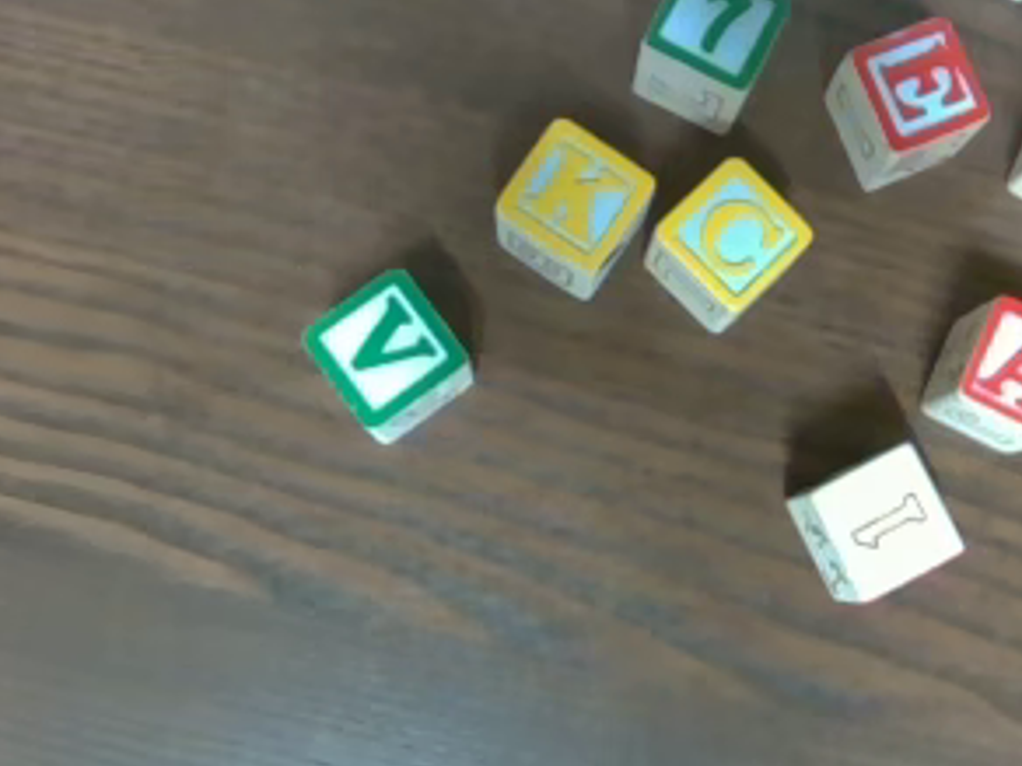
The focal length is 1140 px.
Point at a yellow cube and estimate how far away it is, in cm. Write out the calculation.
Location: (729, 239)
Opposite edges: (674, 296), (778, 192)
Size in pixels = √((778 - 674)² + (296 - 192)²) = 147 px
True size ≈ 3.7 cm
Distance from the camera = focal length · true size / size in pixels = 1140 · 3.7 / 147 = 28.7 cm
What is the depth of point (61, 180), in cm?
30.4
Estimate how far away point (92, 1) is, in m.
0.31
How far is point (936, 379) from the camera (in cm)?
30.8
